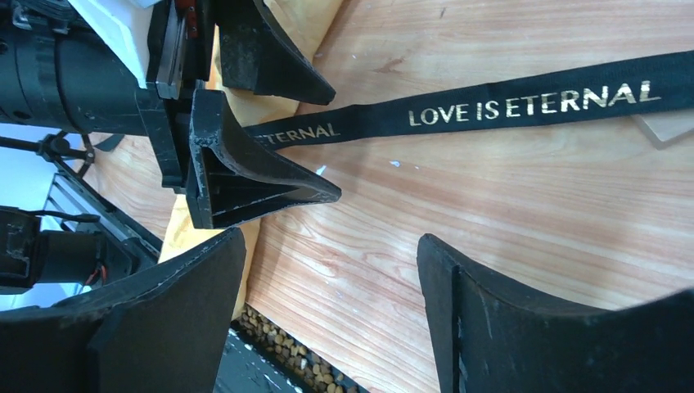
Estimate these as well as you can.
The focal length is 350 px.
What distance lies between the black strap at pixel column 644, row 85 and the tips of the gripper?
14.3 cm from the fingertips.
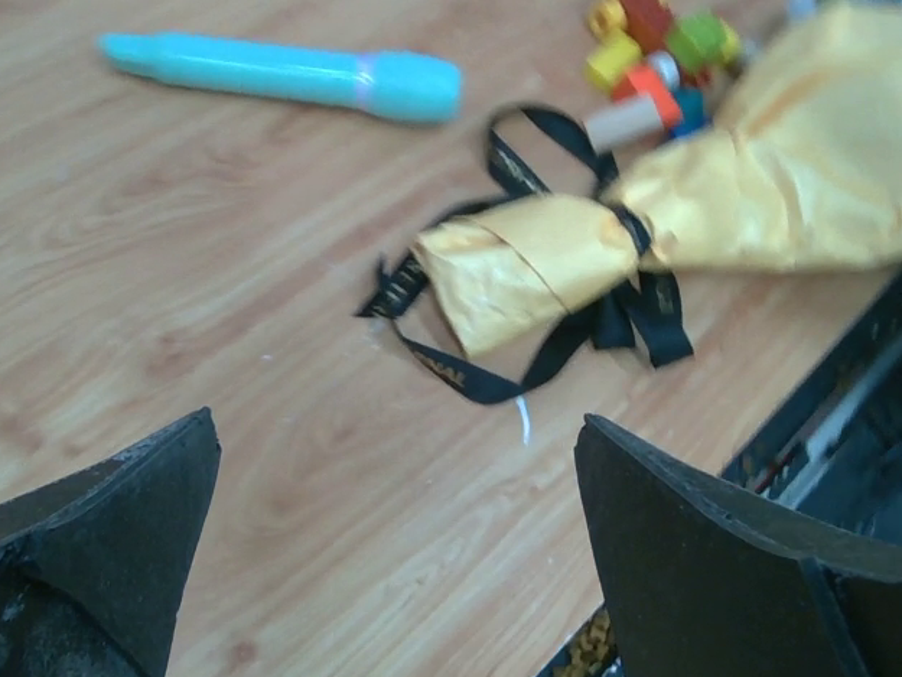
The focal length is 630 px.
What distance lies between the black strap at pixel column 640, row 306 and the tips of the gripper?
29.3 cm from the fingertips.
